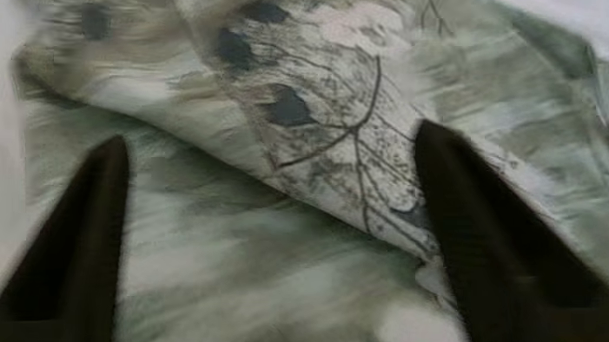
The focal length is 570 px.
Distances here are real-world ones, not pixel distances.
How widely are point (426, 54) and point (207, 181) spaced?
0.364 ft

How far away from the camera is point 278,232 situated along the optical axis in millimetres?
212

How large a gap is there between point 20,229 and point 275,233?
0.383 feet

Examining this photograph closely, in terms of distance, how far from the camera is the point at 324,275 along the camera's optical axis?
0.203 metres

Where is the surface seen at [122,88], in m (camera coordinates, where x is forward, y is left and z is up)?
(0.208, 0.070, 0.032)

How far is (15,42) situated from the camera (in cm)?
28.0

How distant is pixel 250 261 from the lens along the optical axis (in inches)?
7.93

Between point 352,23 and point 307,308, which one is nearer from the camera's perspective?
point 307,308

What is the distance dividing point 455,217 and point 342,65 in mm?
128

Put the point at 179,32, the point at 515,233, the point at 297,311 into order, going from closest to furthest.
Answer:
the point at 515,233 < the point at 297,311 < the point at 179,32

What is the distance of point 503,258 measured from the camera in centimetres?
9.9

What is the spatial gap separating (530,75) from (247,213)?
141 mm

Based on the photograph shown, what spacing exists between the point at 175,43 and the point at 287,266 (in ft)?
0.336

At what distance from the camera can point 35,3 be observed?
29.4 centimetres

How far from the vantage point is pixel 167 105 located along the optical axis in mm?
205

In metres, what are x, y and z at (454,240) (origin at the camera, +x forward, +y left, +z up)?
(0.115, -0.029, -0.014)

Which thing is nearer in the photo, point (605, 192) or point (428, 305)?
point (428, 305)

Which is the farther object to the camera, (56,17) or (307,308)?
(56,17)

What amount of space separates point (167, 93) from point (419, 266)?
4.46 inches

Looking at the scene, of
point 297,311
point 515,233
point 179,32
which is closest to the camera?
point 515,233

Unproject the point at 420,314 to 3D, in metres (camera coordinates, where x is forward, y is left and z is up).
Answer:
(0.198, -0.038, -0.049)

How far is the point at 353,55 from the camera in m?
0.236

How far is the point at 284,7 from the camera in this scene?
245 mm
